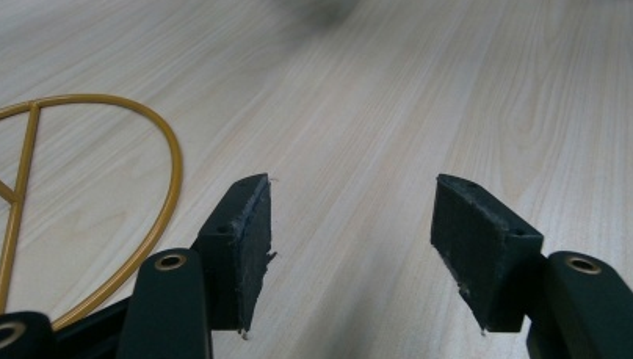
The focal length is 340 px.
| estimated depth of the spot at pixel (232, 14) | 28.6 cm. |
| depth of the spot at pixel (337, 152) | 19.1 cm. |
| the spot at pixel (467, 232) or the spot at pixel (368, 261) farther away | The spot at pixel (368, 261). |
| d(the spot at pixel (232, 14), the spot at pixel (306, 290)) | 24.2 cm. |
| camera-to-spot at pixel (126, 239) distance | 16.2 cm. |
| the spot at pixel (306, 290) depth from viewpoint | 14.5 cm. |
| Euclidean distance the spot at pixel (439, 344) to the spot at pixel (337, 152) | 10.6 cm. |
